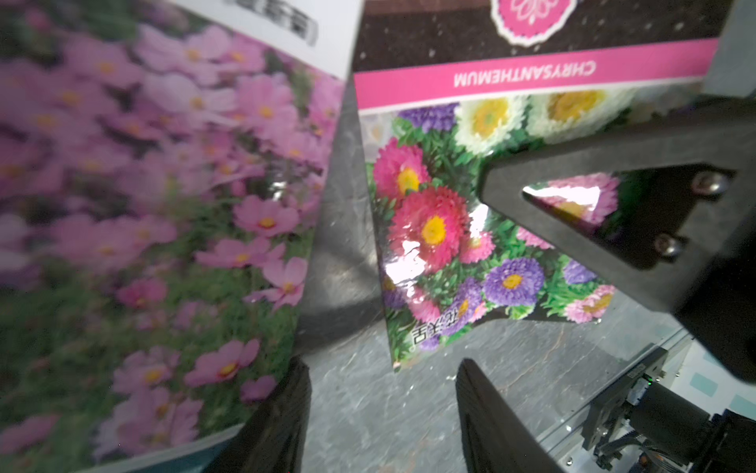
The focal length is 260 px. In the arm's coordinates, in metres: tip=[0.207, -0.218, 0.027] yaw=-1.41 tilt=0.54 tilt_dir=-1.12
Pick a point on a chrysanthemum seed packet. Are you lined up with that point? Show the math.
Chrysanthemum seed packet: pixel (510, 77)
Going straight down, the gripper lands at: (362, 351)
Error right in the picture ~ 0.042 m
Error up in the picture ~ 0.094 m
Picture right, in the arm's axes = (cos(yaw), sin(yaw)) = (cos(-1.41), sin(-1.41)) = (0.160, -0.987)
Picture up, in the arm's axes = (-sin(yaw), cos(yaw)) = (0.987, 0.160)
Move = error right * picture right + error up * picture up = 0.042 * (0.160, -0.987) + 0.094 * (0.987, 0.160) = (0.099, -0.026) m
New position = tip + move = (0.207, -0.218) + (0.099, -0.026) = (0.306, -0.244) m
Distance to move = sqrt(0.099**2 + (-0.026)**2) = 0.102 m
Lined up (within 0.02 m)? 0.102 >= 0.02, so no
